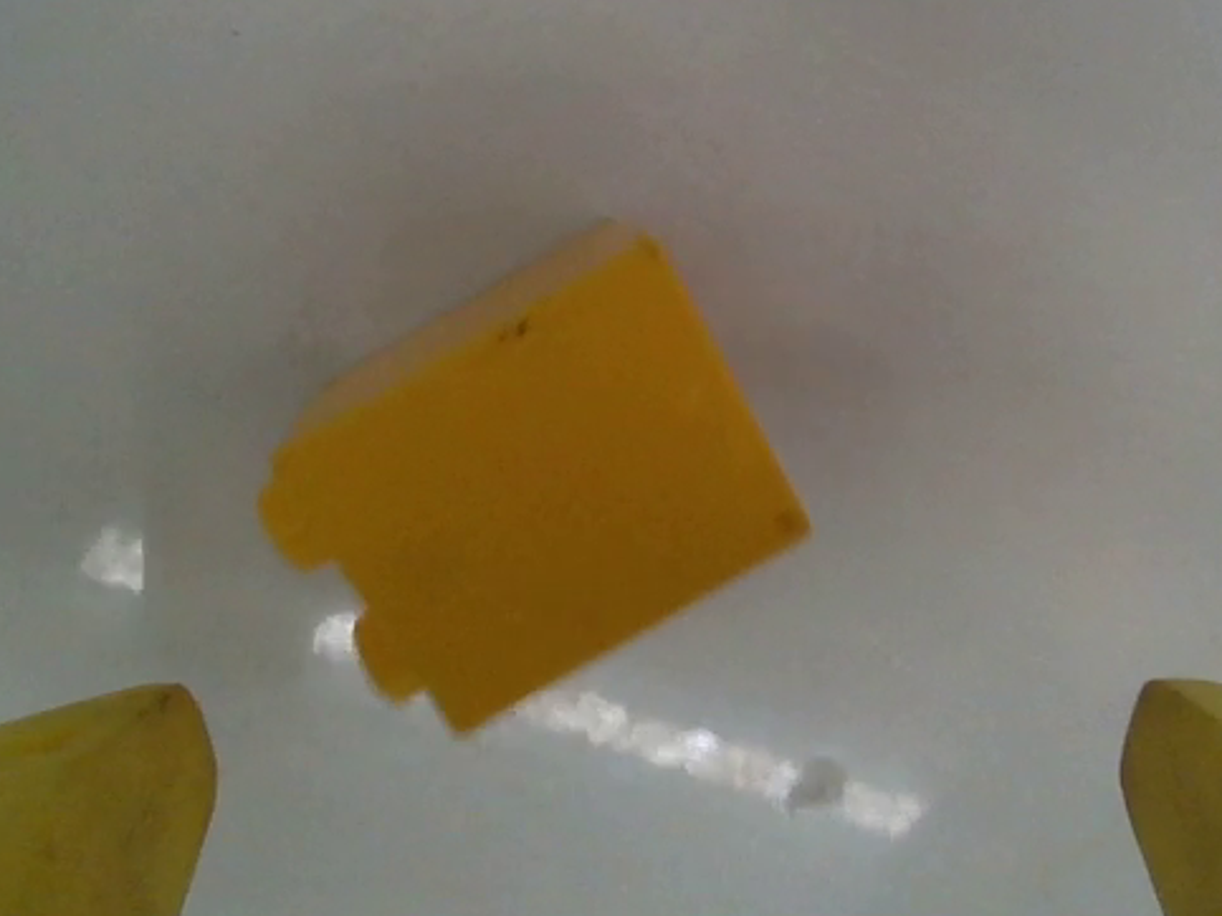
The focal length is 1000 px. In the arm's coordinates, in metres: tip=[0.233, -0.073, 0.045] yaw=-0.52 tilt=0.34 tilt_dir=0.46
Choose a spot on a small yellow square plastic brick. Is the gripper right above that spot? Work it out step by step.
Small yellow square plastic brick: pixel (535, 479)
Going straight down, the gripper lands at: (617, 607)
Error right in the picture ≈ -0.012 m
Error up in the picture ≈ 0.027 m
Picture right, in the arm's axes = (cos(yaw), sin(yaw)) = (cos(-0.52), sin(-0.52)) = (0.868, -0.497)
Picture up, in the arm's axes = (-sin(yaw), cos(yaw)) = (0.497, 0.868)
Move = error right × picture right + error up × picture up = -0.012 × (0.868, -0.497) + 0.027 × (0.497, 0.868) = (0.003, 0.029) m
New position = tip + move = (0.233, -0.073) + (0.003, 0.029) = (0.236, -0.044) m
Distance to move = √(0.003² + 0.029²) = 0.029 m
Lined up (within 0.02 m)? 0.029 ≥ 0.02, so no
